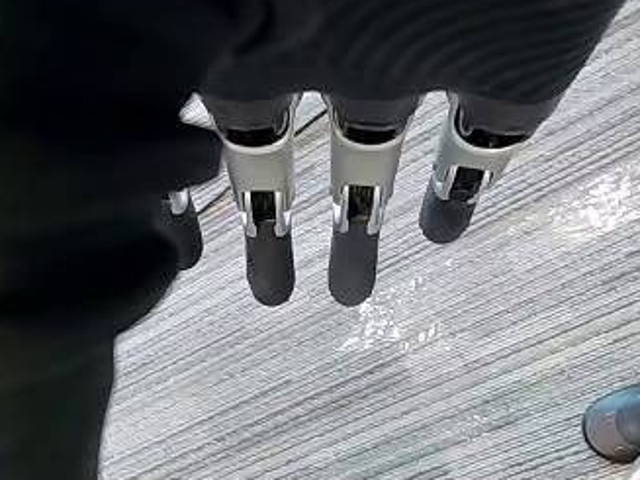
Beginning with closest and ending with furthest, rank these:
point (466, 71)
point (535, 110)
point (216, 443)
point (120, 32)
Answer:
point (120, 32), point (466, 71), point (535, 110), point (216, 443)

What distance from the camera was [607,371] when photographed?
50.9 centimetres

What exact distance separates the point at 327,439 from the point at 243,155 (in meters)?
0.517

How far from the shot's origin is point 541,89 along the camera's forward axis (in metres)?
0.090

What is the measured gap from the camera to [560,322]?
1.740 ft

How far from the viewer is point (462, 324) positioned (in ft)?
1.850

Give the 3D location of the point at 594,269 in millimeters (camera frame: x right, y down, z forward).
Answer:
(244, 27, 528)

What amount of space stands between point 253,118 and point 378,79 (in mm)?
44

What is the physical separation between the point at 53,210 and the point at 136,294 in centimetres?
1.1

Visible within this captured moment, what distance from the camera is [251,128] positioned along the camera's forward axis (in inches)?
4.80

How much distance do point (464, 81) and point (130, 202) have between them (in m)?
0.052

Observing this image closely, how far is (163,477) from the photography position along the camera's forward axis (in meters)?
0.669

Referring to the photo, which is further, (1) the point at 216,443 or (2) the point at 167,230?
(1) the point at 216,443

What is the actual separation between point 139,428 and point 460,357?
39.7cm

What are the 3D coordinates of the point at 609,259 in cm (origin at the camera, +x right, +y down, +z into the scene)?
(25.6, 1.8, 52.5)

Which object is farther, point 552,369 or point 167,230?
point 552,369

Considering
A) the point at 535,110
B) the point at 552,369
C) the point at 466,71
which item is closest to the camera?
the point at 466,71

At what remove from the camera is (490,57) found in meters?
0.078

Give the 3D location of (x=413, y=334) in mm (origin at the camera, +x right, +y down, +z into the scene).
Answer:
(94, 94, 581)

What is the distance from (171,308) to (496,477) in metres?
0.409

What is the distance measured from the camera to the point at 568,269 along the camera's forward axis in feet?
1.760

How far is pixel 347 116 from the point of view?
12.1cm

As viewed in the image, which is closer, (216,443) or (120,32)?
(120,32)
